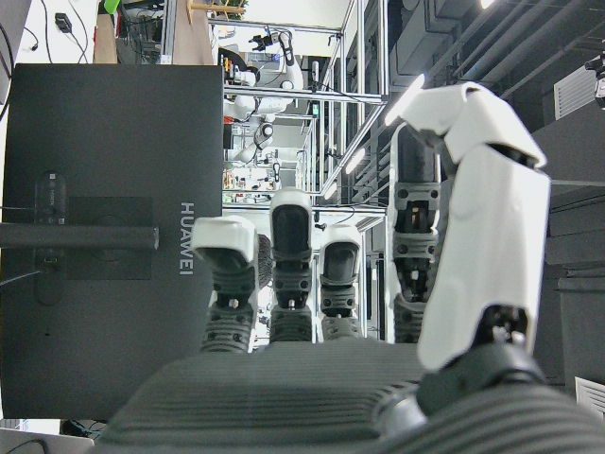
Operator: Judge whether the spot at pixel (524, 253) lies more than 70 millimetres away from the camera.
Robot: yes
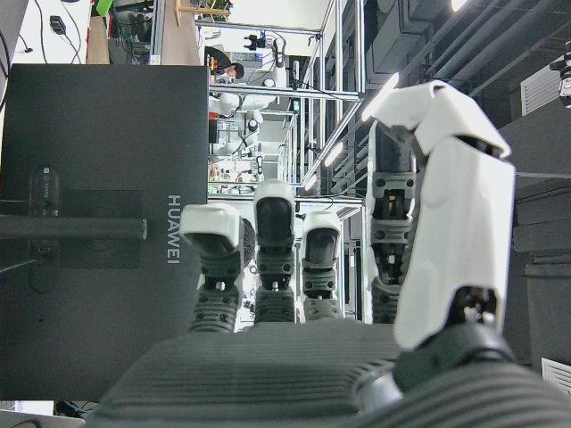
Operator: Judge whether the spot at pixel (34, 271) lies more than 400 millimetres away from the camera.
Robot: yes
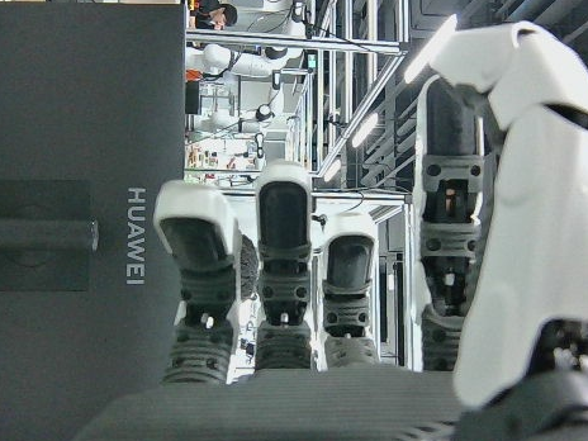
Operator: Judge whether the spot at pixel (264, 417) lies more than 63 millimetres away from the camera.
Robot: yes
